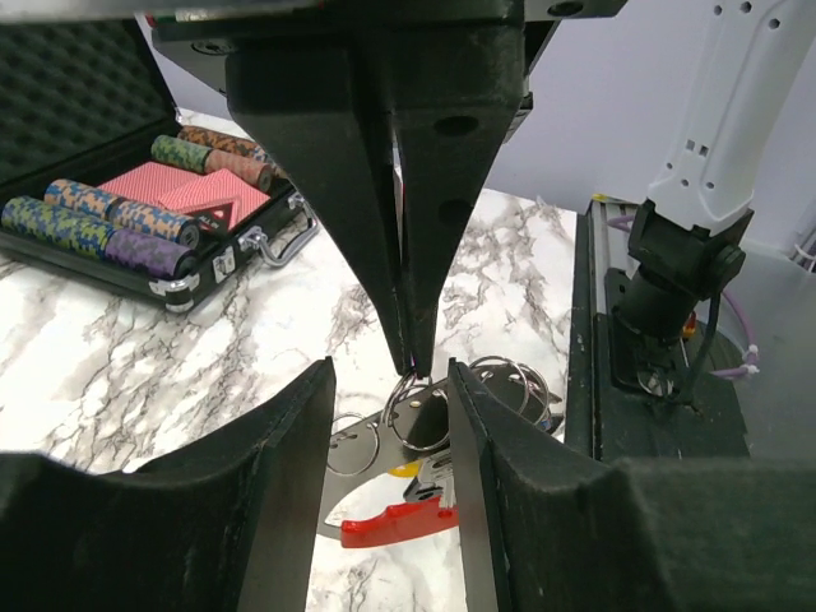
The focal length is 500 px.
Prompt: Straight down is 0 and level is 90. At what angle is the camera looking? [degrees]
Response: 52 deg.

